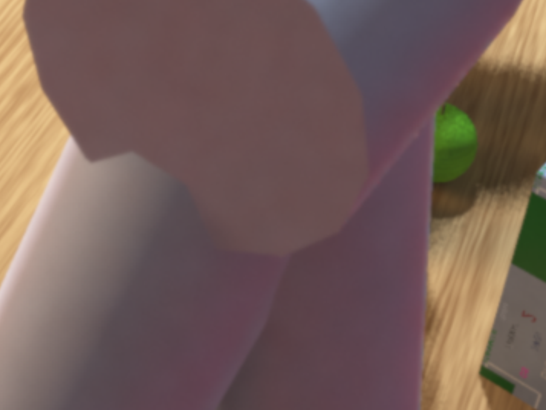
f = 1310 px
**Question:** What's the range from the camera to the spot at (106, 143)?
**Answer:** About 27.3 cm.

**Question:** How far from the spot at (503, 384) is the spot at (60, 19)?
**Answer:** About 70.0 cm.

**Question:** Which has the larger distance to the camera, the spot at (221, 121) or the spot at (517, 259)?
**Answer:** The spot at (517, 259).

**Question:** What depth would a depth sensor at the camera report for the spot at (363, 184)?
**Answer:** About 24.0 cm.

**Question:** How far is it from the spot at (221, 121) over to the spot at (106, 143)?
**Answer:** About 3.4 cm.

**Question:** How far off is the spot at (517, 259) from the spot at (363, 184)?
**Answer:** About 61.0 cm.

